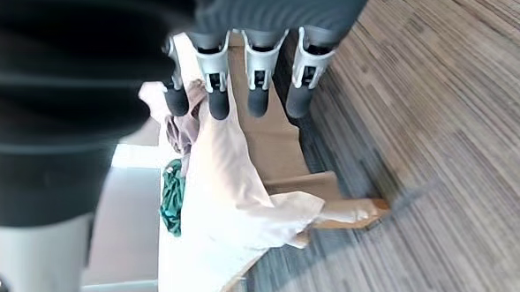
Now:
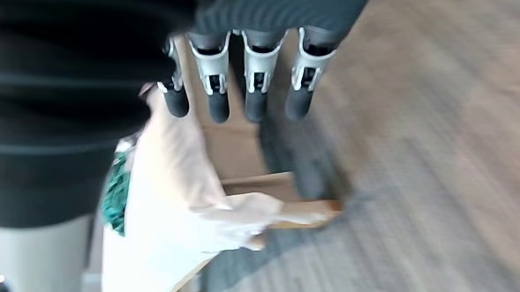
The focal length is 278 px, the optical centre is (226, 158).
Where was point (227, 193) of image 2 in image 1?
[271, 193]
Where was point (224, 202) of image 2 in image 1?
[268, 200]
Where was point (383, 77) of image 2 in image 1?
[428, 71]
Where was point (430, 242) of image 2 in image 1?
[486, 238]
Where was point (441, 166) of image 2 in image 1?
[495, 159]
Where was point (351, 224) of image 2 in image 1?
[399, 223]
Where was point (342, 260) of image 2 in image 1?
[391, 260]
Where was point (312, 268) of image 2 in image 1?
[360, 269]
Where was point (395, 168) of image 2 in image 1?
[446, 163]
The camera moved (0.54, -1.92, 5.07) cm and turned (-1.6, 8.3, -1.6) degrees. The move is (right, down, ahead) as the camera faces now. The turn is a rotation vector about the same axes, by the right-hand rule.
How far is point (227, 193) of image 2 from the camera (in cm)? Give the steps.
In image 1: (271, 193)
Lens distortion: small
With the camera's turn undone = (271, 193) rotated by (1.6, -8.3, 1.6) degrees = (229, 185)
Parallax in y = 185 - 193 = -8 px, too small to triangulate
Depth ~ 66.5 cm
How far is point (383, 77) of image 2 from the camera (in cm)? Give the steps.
In image 1: (428, 71)
Lens distortion: small
With the camera's turn undone = (428, 71) rotated by (1.6, -8.3, 1.6) degrees = (376, 75)
Parallax in x = 376 - 383 = -7 px, too small to triangulate
Depth ~ 76.1 cm
